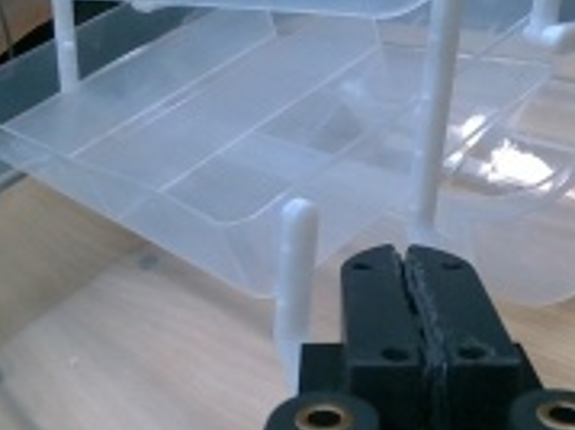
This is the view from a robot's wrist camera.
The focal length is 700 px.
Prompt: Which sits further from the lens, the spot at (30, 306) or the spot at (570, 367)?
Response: The spot at (30, 306).

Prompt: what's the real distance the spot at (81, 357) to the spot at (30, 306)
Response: 68 mm.

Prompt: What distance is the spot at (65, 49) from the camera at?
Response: 413 mm.

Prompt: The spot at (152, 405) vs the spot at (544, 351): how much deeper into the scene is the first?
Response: 56 mm.

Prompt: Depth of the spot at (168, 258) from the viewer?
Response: 475 mm.

